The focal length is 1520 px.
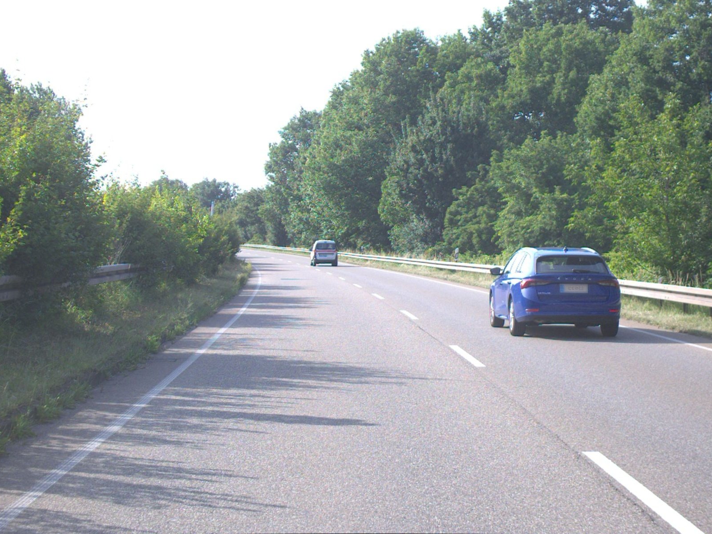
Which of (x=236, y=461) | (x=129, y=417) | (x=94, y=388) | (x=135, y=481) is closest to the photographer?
(x=135, y=481)

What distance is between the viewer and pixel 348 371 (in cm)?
1791

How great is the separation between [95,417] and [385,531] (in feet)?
18.5

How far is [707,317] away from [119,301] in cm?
1067

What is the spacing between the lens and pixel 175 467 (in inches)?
405

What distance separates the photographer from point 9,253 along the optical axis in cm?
1542

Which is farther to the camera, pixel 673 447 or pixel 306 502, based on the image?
pixel 673 447

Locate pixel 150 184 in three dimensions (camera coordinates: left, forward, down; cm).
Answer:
(442, 3278, -176)

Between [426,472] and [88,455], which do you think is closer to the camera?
[426,472]

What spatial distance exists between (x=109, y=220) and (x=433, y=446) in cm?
968

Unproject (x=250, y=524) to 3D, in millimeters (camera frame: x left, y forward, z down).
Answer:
(575, 8303, 1392)

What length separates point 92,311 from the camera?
21.6m

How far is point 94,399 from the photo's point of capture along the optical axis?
1442 cm

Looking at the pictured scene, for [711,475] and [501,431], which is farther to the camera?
[501,431]

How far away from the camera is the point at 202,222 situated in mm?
38447

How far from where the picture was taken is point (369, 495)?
9.26m

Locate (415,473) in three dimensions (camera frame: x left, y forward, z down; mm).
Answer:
(-394, 10092, 1354)

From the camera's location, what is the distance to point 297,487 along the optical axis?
9.50m

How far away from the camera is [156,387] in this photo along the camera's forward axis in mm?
15876

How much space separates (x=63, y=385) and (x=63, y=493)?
16.0 ft

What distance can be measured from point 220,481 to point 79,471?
100cm

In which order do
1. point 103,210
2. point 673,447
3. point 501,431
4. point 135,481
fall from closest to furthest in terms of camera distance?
point 135,481
point 673,447
point 501,431
point 103,210

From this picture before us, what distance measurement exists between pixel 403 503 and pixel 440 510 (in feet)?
0.90
